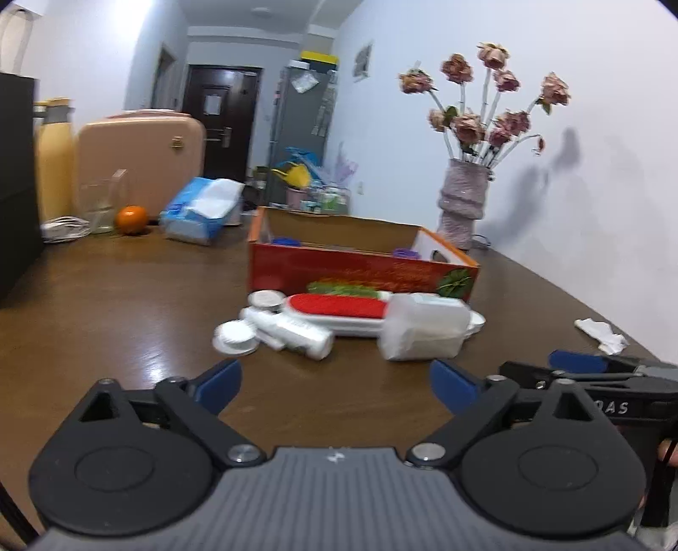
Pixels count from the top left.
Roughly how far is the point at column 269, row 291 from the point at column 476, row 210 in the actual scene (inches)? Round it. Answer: About 25 inches.
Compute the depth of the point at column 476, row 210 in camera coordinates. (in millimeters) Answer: About 772 millimeters.
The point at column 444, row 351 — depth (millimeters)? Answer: About 316 millimeters.
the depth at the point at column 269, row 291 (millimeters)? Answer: About 388 millimeters.
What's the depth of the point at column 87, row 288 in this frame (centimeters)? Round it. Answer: About 32 centimeters.
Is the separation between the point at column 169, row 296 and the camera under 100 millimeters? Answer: No.
